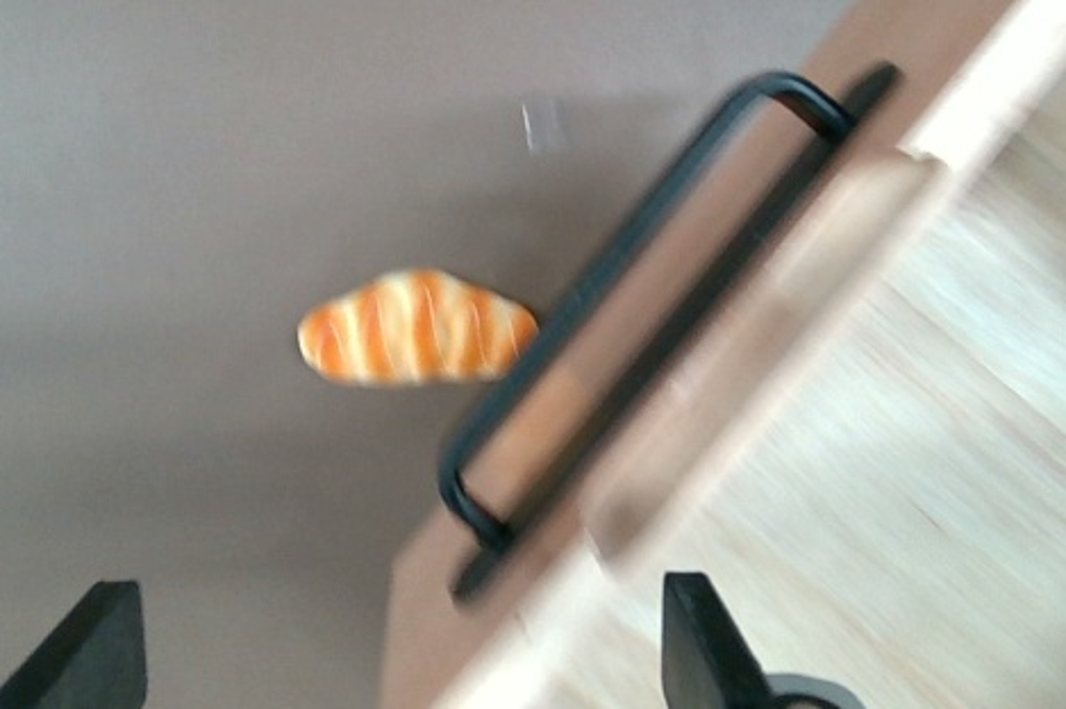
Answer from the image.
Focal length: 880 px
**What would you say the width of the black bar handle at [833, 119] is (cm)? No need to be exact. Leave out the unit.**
3

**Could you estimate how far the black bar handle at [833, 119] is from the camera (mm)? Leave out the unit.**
253

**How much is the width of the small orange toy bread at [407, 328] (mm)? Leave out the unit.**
64

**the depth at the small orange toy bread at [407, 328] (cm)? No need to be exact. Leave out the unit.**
50

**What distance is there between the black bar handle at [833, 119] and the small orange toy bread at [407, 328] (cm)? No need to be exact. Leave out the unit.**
29

